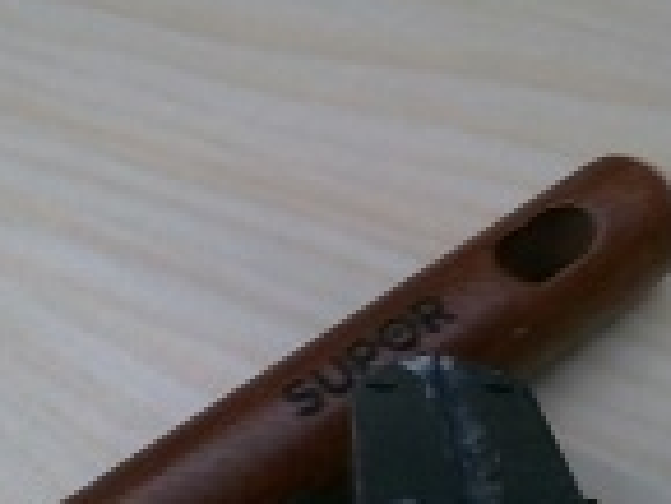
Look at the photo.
Prompt: For this photo, is pixel (354,483) or pixel (62,409) closer to the camera? Tell me briefly.
Response: Pixel (354,483) is nearer the lens.

Prompt: Between pixel (215,67) and pixel (62,409), how far is it? Measure in m. Tell me briefly.
Response: Straight line: 0.068 m.

Prompt: Say whether pixel (215,67) is located less than 0.25 m from the camera that shot this. Reply YES or NO.
Response: YES

Prompt: From the camera's point of view, is pixel (229,62) or pixel (515,423) farther away? Tell me briefly.
Response: Probably pixel (229,62).

Prompt: how far pixel (515,423) from pixel (354,483)
Measure in m. Tell me briefly.
Response: Around 0.016 m, point to point.

